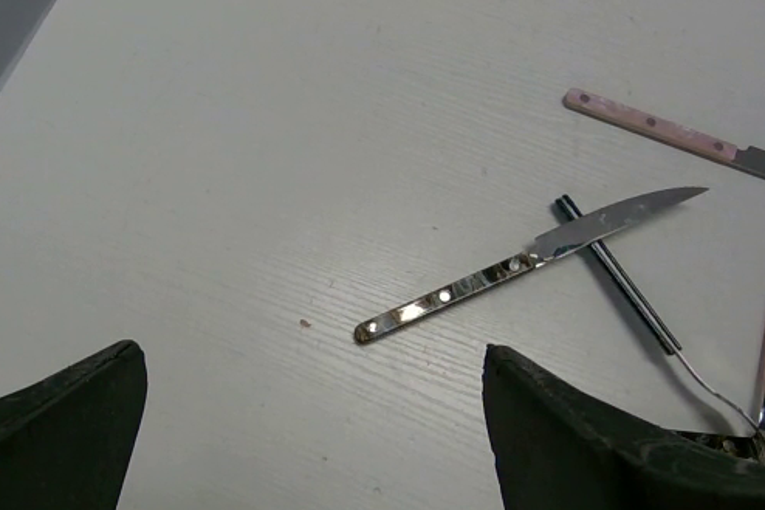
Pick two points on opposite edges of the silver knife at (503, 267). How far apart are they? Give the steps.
True size ≈ 22.9 cm
Edge pixels: (355, 335), (679, 188)
Apparent size = sqrt((679 - 355)^2 + (335 - 188)^2) = 356 px
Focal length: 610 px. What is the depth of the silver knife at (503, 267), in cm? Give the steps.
Distance = focal length * true size / apparent size = 610 * 22.9 / 356 = 39.2 cm
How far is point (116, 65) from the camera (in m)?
0.409
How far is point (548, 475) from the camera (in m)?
0.103
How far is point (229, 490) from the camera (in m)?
0.342
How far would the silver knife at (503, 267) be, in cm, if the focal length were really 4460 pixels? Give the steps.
Distance = focal length * true size / apparent size = 4460 * 22.9 / 356 = 286.9 cm
